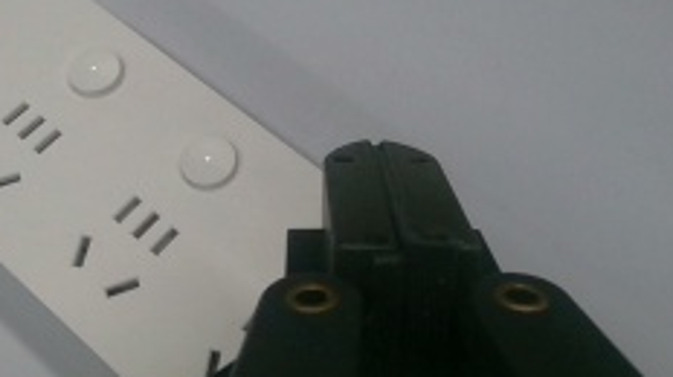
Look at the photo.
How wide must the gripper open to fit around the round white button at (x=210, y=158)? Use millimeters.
14

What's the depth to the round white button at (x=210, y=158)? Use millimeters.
159

